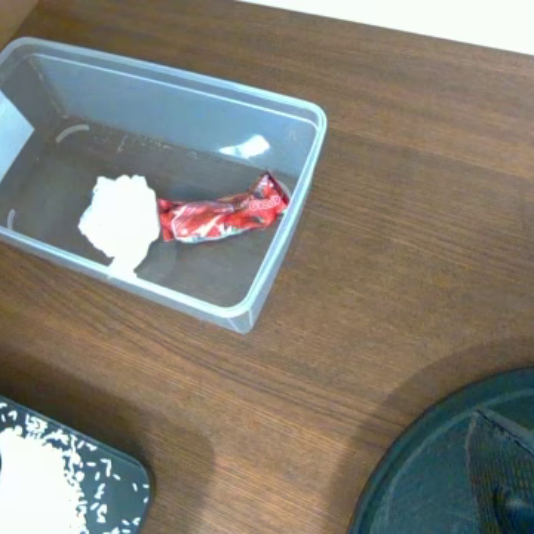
- Is the white tissue closer to the right or left edge of the photo?
- Left
- Where should a highlight box go to cover the white tissue, left or right?
- Left
